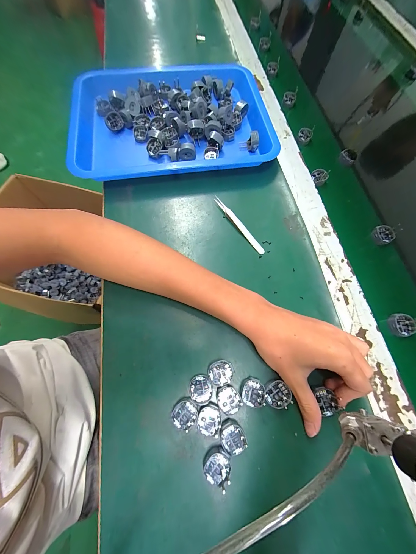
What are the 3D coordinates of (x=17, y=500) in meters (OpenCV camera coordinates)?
(-0.195, 0.229, 0.212)

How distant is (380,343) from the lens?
257mm

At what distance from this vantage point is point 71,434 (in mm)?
321

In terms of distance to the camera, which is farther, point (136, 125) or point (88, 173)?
point (136, 125)

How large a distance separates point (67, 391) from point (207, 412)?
0.277 m

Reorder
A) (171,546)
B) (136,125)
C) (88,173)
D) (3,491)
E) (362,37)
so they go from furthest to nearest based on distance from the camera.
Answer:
1. (362,37)
2. (136,125)
3. (88,173)
4. (3,491)
5. (171,546)

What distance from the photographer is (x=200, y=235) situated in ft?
0.998

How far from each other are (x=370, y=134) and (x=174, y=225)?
125.0cm

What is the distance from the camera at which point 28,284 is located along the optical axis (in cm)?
78.1

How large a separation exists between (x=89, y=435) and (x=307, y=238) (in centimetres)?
46.0

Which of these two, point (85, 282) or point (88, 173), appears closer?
point (88, 173)

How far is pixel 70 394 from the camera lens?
1.149 ft

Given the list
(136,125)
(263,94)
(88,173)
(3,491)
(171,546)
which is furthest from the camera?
(263,94)

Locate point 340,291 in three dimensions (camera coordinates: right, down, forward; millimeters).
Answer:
(180, 20, 281)

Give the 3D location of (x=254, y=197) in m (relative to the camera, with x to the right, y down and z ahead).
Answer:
(0.075, -0.128, 0.333)

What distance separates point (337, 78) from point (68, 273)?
1.436 meters

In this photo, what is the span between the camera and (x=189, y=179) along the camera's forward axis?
35.1 centimetres

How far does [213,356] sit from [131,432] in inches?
4.52

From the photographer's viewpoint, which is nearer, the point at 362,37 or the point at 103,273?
the point at 103,273

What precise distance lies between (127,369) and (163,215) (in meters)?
0.214

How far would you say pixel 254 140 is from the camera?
0.353 metres

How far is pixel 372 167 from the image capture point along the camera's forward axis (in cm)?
95.6

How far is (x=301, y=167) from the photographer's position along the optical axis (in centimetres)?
36.0
